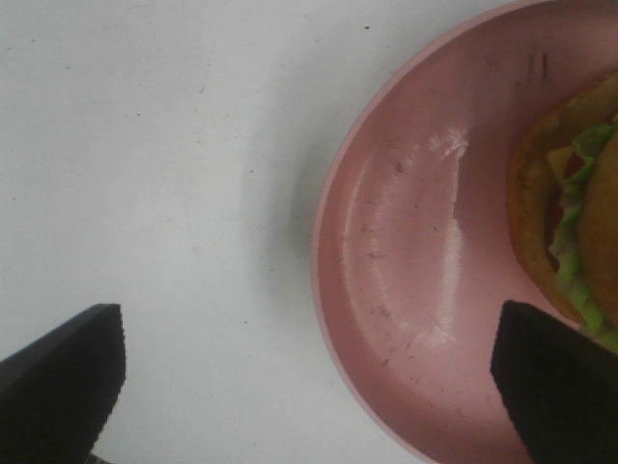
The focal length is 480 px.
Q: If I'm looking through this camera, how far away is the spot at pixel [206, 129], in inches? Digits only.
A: 8.7
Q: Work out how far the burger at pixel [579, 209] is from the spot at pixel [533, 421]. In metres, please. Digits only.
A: 0.084
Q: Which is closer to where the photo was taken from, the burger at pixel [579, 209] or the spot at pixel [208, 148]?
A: burger at pixel [579, 209]
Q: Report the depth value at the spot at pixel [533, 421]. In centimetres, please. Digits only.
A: 10.4
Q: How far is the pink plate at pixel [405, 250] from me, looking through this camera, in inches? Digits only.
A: 9.0
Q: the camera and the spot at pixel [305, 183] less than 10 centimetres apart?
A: no
